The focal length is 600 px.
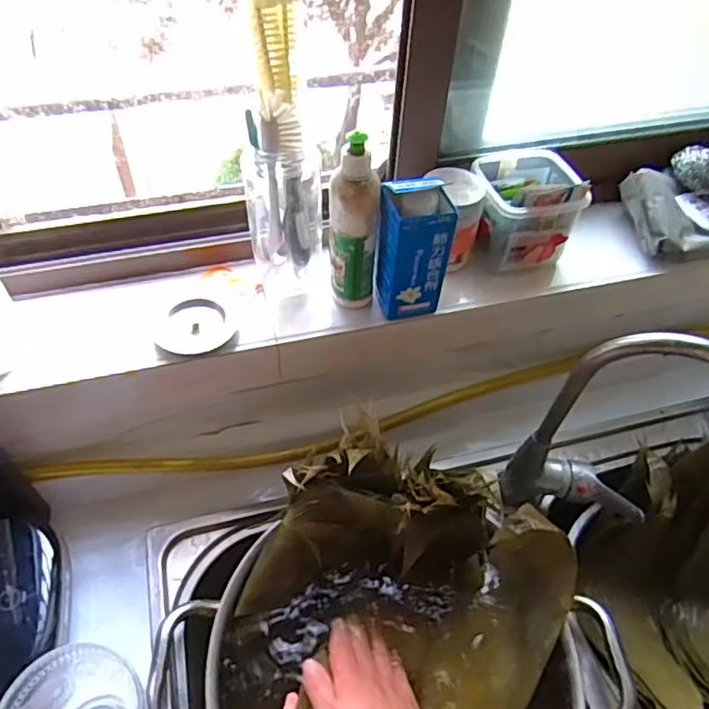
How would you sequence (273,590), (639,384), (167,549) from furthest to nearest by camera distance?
(639,384), (167,549), (273,590)

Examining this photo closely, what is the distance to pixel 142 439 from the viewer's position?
636 millimetres

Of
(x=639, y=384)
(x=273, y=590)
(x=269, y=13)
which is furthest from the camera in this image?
(x=639, y=384)

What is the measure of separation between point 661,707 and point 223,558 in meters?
0.451

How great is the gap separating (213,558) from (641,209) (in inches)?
23.99

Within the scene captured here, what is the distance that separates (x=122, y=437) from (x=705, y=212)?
27.31 inches

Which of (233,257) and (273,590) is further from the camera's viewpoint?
(233,257)

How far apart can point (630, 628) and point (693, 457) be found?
0.689 feet

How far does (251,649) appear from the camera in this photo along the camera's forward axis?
533mm

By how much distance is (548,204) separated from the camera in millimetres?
606

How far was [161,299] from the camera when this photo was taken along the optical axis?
595 millimetres

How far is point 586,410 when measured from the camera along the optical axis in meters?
0.816

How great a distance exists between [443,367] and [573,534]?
0.829ft

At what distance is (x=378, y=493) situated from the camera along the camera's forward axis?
56.5 cm

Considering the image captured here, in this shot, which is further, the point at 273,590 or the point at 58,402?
the point at 58,402

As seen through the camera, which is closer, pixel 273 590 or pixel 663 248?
pixel 273 590

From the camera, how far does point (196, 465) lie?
2.041 ft

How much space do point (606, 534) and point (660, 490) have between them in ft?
0.271

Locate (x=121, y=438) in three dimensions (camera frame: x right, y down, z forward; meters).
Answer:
(-0.246, 0.088, 0.627)

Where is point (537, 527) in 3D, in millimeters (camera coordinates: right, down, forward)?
(167, 158, 552)

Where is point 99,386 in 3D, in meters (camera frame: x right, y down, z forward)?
(-0.320, 0.040, 0.744)

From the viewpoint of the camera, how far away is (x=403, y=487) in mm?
577

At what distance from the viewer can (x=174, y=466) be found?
612 millimetres
